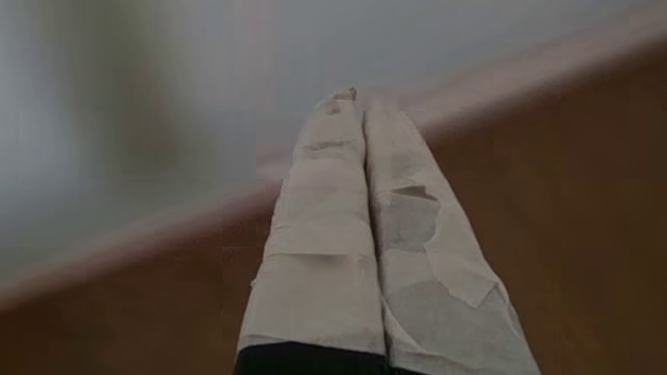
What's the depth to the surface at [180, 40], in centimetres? 54.9
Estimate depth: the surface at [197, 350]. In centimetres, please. 90.5
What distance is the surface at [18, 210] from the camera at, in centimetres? 68.9
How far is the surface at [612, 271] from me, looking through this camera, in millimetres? 1024
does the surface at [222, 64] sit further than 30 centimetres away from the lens Yep
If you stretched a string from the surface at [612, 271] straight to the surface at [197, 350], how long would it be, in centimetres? 60.6
